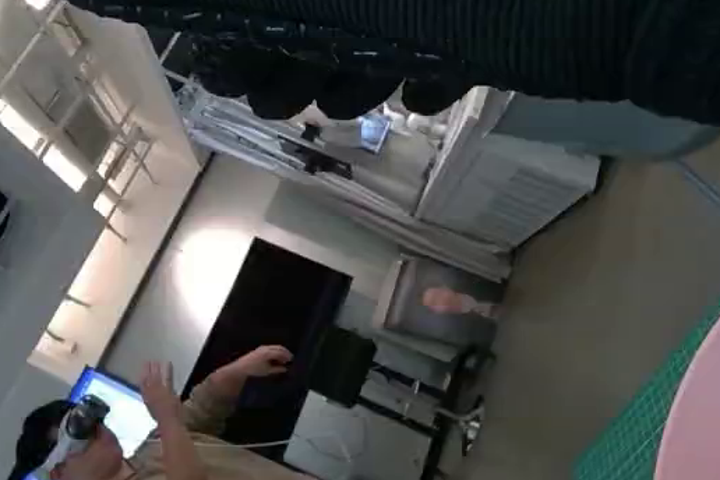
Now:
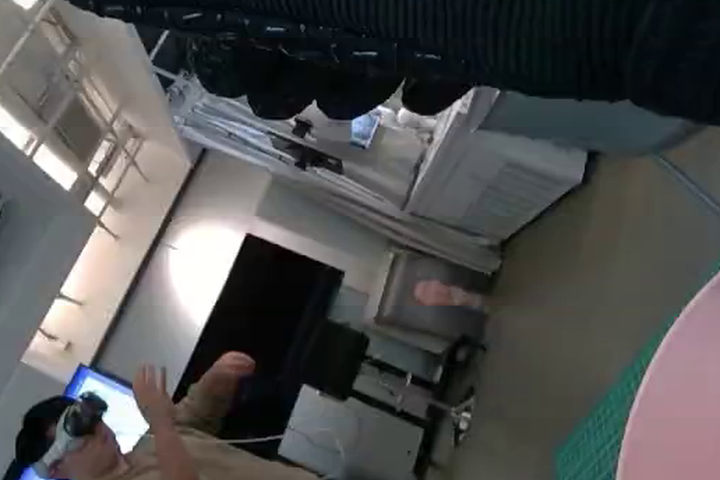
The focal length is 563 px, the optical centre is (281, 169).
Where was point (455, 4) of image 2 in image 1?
on the gripper
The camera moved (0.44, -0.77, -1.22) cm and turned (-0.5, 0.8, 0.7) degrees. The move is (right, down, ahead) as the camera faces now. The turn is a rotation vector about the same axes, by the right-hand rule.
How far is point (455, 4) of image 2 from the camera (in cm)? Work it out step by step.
In image 1: it moves with the camera, so can't triangulate
Estimated depth: about 6.8 cm
